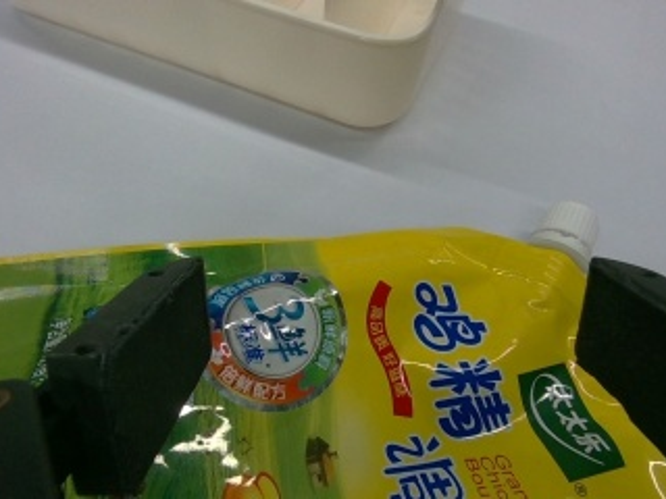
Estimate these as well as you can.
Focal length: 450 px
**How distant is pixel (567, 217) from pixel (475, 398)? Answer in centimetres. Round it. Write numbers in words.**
Seven centimetres.

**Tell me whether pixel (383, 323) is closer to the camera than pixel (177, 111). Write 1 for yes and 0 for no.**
1

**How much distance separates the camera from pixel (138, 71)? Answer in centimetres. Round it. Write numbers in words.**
Twenty-one centimetres.

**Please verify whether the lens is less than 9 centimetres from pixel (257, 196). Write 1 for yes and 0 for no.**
0

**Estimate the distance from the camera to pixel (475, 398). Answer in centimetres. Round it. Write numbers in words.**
Thirteen centimetres.

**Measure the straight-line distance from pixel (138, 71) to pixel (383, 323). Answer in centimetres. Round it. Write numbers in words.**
Seventeen centimetres.

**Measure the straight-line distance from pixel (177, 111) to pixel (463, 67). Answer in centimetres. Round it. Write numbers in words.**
Fourteen centimetres.

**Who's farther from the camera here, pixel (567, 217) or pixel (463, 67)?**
Pixel (463, 67).

